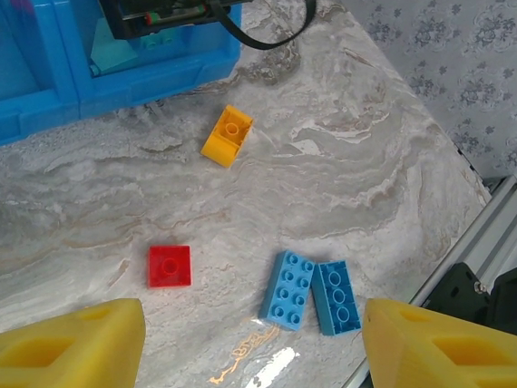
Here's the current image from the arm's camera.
In this photo, would you say the red lego at (170, 266) is down or up from the orange lego at (228, 135)?
Options: down | up
down
Is the gripper opening of 10 mm too narrow to fit around the red lego at (170, 266)?
Options: No | Yes
Yes
